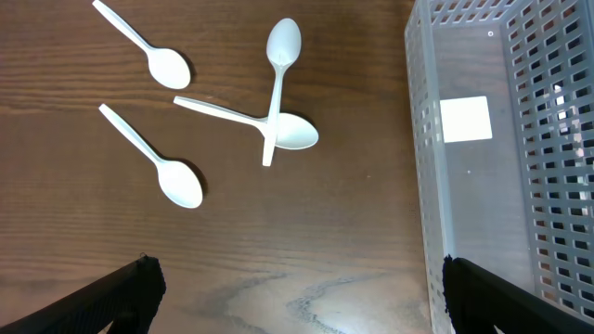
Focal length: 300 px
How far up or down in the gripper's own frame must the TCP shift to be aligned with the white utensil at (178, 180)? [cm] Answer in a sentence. The up/down move of the end effector in its own frame that lines it up with the white utensil at (178, 180) is 8.1 cm down.
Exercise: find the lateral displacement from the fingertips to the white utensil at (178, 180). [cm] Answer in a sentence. The left-right offset of the white utensil at (178, 180) with respect to the end effector is 12.8 cm to the left.
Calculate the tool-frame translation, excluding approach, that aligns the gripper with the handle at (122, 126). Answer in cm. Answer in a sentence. To line the gripper up with the handle at (122, 126) in its own frame, it should move 19.8 cm to the left and 3.5 cm down.
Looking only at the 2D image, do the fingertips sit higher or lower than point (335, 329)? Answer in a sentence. In the 2D image, the fingertips appear higher than point (335, 329).
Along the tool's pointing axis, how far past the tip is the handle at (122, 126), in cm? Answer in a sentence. In the pointing direction, the distance still to close between the jaws and the handle at (122, 126) is 25.1 cm.
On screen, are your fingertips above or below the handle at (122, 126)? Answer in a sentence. The fingertips appear below the handle at (122, 126) in the camera image.
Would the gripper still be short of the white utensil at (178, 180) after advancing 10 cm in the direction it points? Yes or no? Yes.
